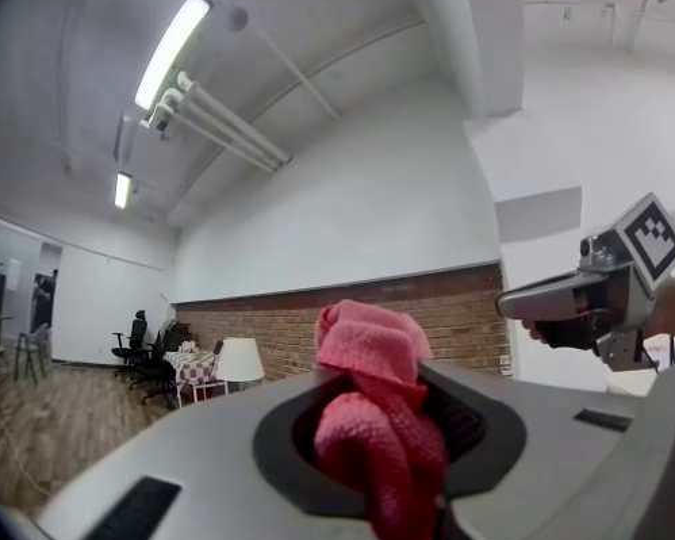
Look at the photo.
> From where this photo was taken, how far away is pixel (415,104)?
It's roughly 119.9 cm from the lens.
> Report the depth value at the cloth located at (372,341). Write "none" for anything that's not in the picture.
Looks like 8.2 cm.
